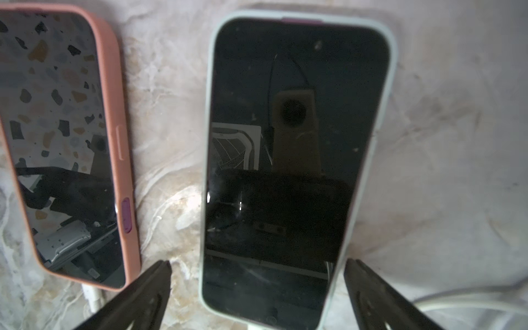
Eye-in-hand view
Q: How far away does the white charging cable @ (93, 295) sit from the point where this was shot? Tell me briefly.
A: Roughly 5.5 inches.
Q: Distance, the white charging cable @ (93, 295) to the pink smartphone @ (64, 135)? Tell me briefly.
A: My estimate is 4.5 inches.
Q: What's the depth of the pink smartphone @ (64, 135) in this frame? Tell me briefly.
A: 3.9 inches from the camera.
